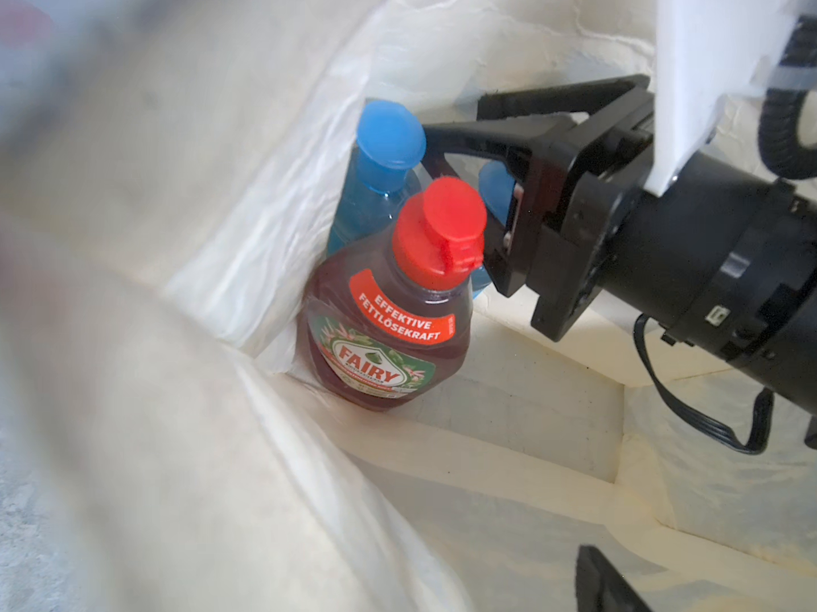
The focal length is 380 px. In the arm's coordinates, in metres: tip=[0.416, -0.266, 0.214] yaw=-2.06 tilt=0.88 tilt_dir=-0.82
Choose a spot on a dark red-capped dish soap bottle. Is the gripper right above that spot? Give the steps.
Dark red-capped dish soap bottle: at (387, 305)
Spot straight below the gripper: (359, 516)
Gap right in the image ≈ -0.017 m, ignoring height (the point only appears right of the landing spot because of the viewpoint)
Gap up in the image ≈ 0.077 m
Image right, in the arm's axes = (cos(yaw), sin(yaw)) = (cos(-2.06), sin(-2.06)) = (-0.470, -0.883)
Image up, in the arm's axes = (-sin(yaw), cos(yaw)) = (0.883, -0.470)
Move = gap right · image right + gap up · image up = -0.017 · (-0.470, -0.883) + 0.077 · (0.883, -0.470) = (0.076, -0.021) m
New position = tip + move = (0.416, -0.266) + (0.076, -0.021) = (0.492, -0.287) m
Length of the move = √(0.076² + (-0.021)²) = 0.079 m
Lined up (within 0.02 m)? 0.079 ≥ 0.02, so no
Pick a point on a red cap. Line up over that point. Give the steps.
Red cap: at (440, 222)
Spot straight below the gripper: (359, 516)
Gap right in the image ≈ -0.010 m, ignoring height (the point only appears right of the landing spot because of the viewpoint)
Gap up in the image ≈ 0.085 m
Image right, in the arm's axes = (cos(yaw), sin(yaw)) = (cos(-2.06), sin(-2.06)) = (-0.470, -0.883)
Image up, in the arm's axes = (-sin(yaw), cos(yaw)) = (0.883, -0.470)
Move = gap right · image right + gap up · image up = -0.010 · (-0.470, -0.883) + 0.085 · (0.883, -0.470) = (0.080, -0.031) m
New position = tip + move = (0.416, -0.266) + (0.080, -0.031) = (0.496, -0.297) m
Length of the move = √(0.080² + (-0.031)²) = 0.086 m
Lined up to begin with (within 0.02 m)? 0.086 ≥ 0.02, so no
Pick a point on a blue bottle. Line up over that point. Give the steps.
Blue bottle: at (380, 182)
Spot straight below the gripper: (359, 516)
Gap right in the image ≈ -0.023 m, ignoring height (the point only appears right of the landing spot because of the viewpoint)
Gap up in the image ≈ 0.139 m
Image right, in the arm's axes = (cos(yaw), sin(yaw)) = (cos(-2.06), sin(-2.06)) = (-0.470, -0.883)
Image up, in the arm's axes = (-sin(yaw), cos(yaw)) = (0.883, -0.470)
Move = gap right · image right + gap up · image up = -0.023 · (-0.470, -0.883) + 0.139 · (0.883, -0.470) = (0.134, -0.045) m
New position = tip + move = (0.416, -0.266) + (0.134, -0.045) = (0.550, -0.311) m
Length of the move = √(0.134² + (-0.045)²) = 0.141 m
Lined up to begin with (within 0.02 m)? 0.141 ≥ 0.02, so no
